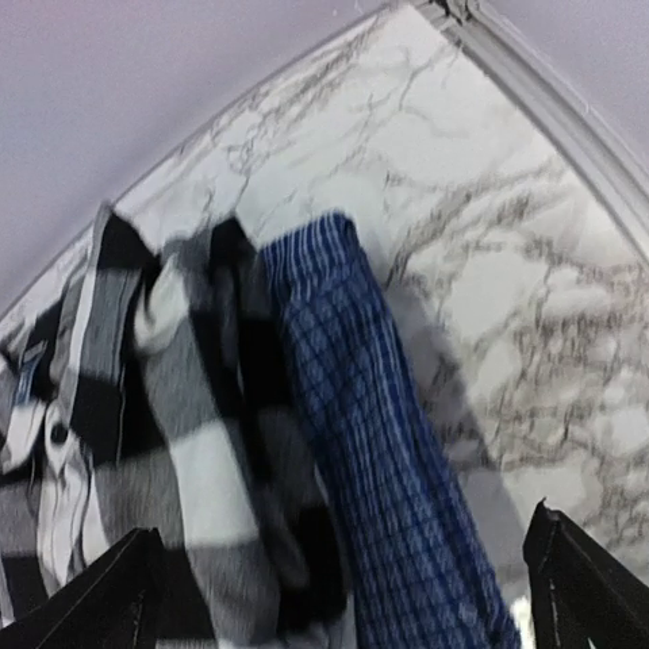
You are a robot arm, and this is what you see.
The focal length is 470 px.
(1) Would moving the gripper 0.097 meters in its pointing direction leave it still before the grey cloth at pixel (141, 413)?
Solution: No
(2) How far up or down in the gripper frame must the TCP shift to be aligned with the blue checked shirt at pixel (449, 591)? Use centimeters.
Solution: Shift 4.7 centimeters down.
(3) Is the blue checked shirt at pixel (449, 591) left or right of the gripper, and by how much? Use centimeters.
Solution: Maybe 3.7 centimeters to the right.
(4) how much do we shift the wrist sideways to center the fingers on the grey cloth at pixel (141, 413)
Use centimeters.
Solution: It comes to 6.9 centimeters to the left.
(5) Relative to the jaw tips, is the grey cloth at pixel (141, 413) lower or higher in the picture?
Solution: The grey cloth at pixel (141, 413) is higher in the picture.
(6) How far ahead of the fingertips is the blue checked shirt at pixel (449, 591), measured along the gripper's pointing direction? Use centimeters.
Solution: 1.7 centimeters.
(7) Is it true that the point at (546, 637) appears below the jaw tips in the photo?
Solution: Yes.
